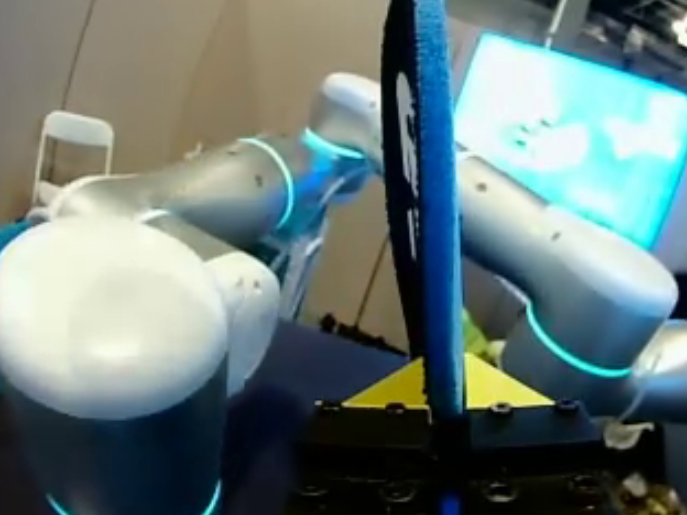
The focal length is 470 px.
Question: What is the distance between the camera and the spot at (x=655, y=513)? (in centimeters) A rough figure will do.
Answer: About 169 cm.

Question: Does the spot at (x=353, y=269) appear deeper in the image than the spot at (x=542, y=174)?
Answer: Yes.

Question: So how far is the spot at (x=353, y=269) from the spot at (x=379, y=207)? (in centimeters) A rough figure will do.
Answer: About 37 cm.

